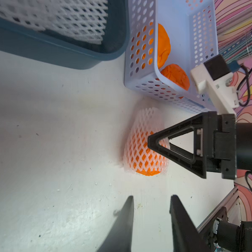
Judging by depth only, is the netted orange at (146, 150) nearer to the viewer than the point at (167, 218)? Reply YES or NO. YES.
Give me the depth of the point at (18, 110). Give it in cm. 16.2 centimetres.
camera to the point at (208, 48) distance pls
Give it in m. 0.356 metres.
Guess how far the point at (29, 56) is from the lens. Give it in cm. 16.3 centimetres.
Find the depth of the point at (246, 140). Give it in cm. 13.4 centimetres.
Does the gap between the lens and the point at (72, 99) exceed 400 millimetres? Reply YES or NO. NO.
